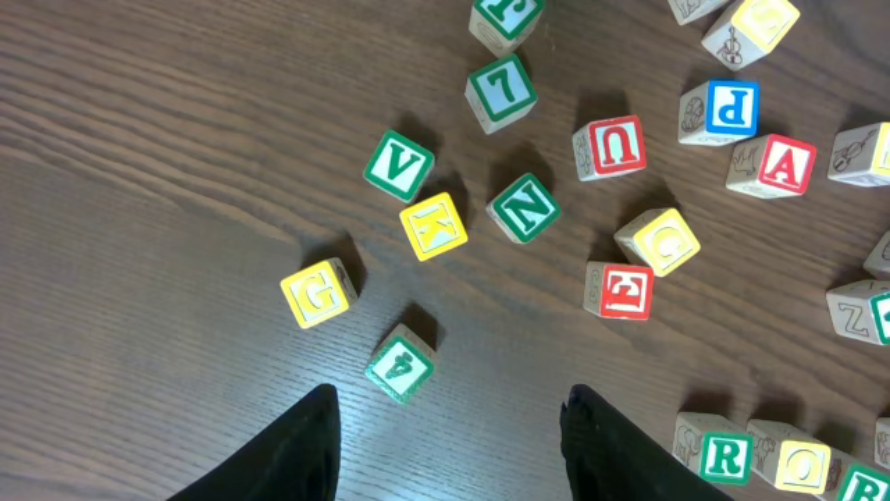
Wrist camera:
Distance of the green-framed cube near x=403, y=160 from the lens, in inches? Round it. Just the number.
10
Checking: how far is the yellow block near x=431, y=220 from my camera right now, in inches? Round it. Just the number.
10
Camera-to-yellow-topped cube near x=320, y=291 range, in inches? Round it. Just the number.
10
